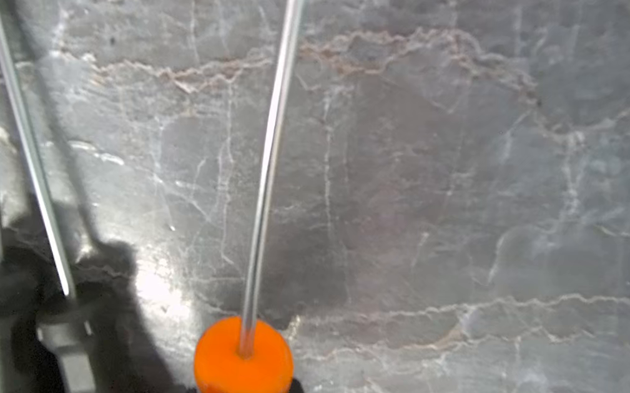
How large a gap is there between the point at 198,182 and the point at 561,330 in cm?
9.6

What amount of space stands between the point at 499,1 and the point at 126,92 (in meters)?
0.080

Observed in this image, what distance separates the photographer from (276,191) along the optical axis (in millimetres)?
99

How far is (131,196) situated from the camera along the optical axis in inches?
3.74

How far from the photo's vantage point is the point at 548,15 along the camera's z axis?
9.4cm

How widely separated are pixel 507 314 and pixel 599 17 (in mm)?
65

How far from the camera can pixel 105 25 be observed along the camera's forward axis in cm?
8.2

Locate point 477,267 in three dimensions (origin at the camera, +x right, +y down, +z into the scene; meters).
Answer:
(0.037, 0.016, 0.112)

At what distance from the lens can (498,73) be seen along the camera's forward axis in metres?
0.097

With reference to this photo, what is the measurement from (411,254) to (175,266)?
0.191ft

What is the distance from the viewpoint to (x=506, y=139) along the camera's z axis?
0.334ft

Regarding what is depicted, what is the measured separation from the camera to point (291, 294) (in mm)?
109

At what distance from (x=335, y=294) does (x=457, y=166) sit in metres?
0.040

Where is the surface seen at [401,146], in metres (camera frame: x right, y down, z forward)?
(0.018, -0.011, 0.099)

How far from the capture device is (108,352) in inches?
3.70

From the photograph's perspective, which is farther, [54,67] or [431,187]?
[431,187]

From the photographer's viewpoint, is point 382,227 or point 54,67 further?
point 382,227

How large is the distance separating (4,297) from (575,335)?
0.452 feet

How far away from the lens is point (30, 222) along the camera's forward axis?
0.094 metres

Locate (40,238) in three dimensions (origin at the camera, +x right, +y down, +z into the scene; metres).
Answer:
(-0.070, 0.010, 0.095)

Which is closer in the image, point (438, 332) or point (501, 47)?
point (501, 47)
